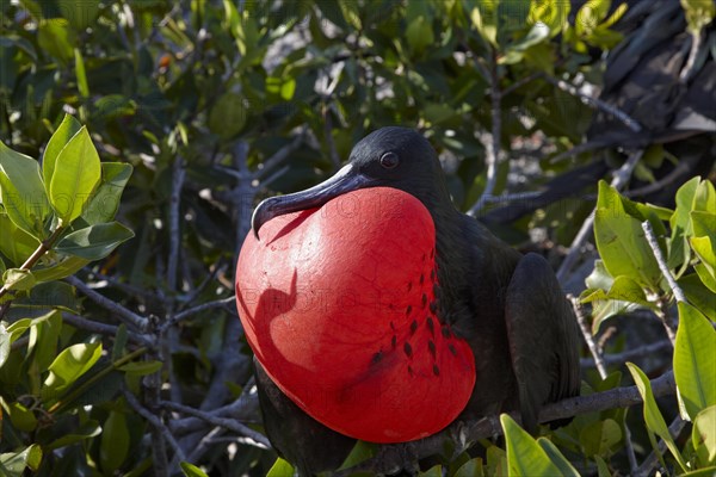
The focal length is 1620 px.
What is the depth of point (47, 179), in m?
1.310
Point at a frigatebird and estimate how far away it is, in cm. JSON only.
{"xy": [394, 310], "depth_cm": 134.9}
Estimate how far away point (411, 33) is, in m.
1.947
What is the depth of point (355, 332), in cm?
132.7
